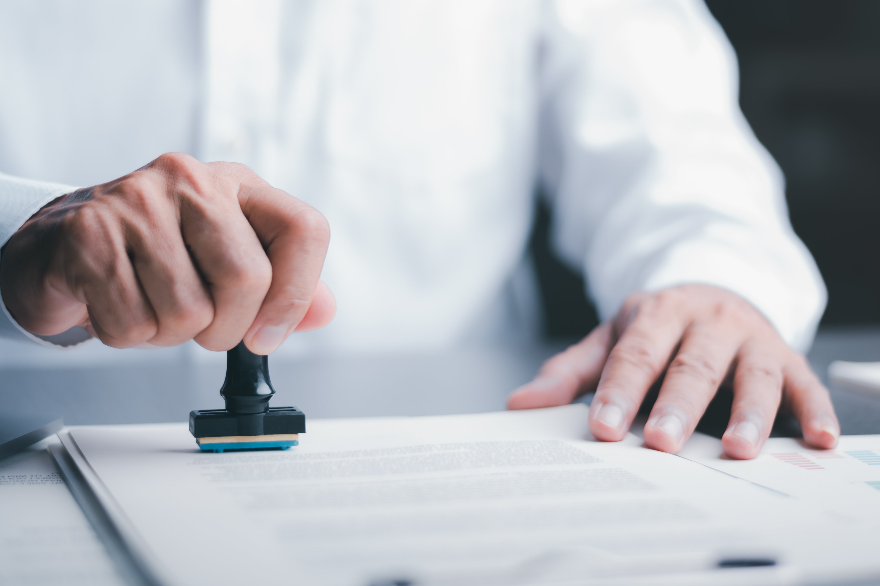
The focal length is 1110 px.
* **the black rubber stamp at (x=247, y=410) breadth:** 40 mm
* **the shirt cuff at (x=753, y=286) distance to camera:** 586 mm
* **the black rubber stamp at (x=247, y=410) camera depth:** 392 mm
